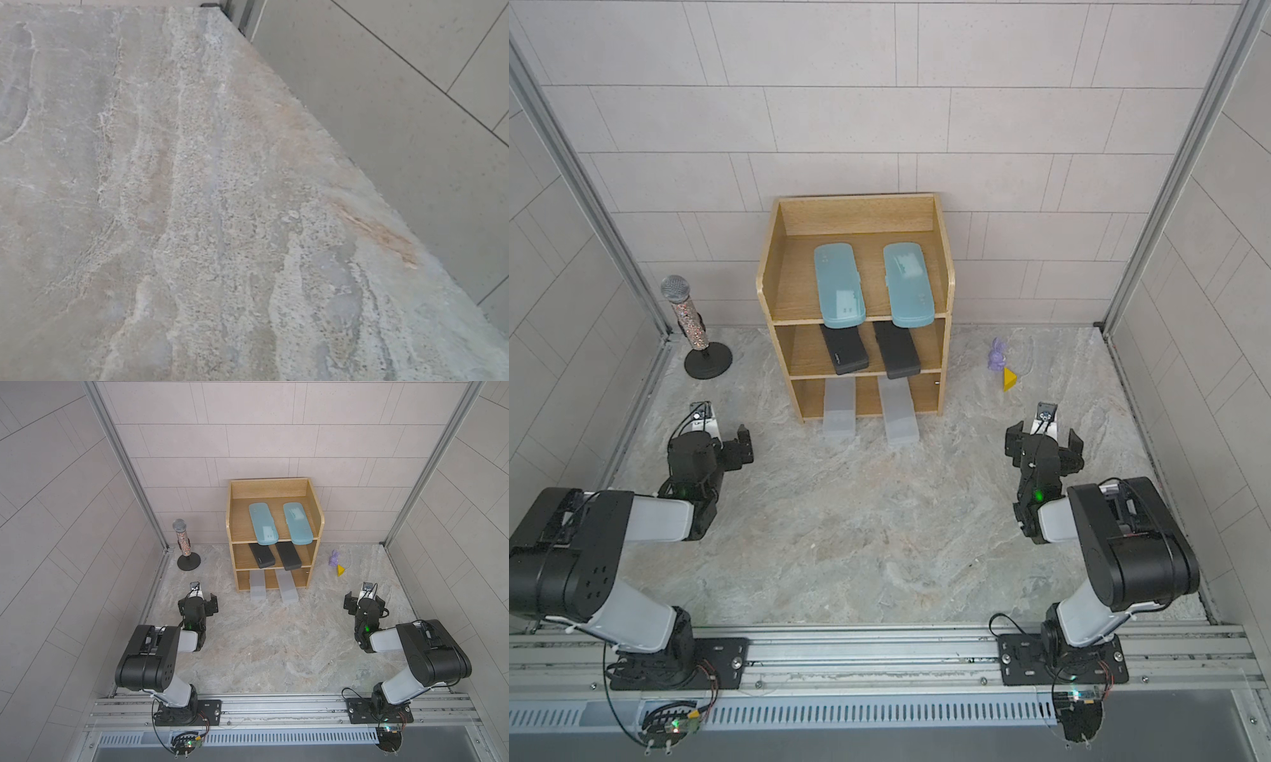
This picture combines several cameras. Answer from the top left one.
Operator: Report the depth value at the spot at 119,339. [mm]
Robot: I'd estimate 208 mm.
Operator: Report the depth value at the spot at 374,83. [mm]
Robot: I'd estimate 401 mm.
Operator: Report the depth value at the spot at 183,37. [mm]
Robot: I'd estimate 410 mm.
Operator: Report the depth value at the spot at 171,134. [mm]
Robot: I'd estimate 318 mm.
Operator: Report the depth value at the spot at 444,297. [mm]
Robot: I'd estimate 293 mm.
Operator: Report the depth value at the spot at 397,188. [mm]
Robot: I'd estimate 394 mm.
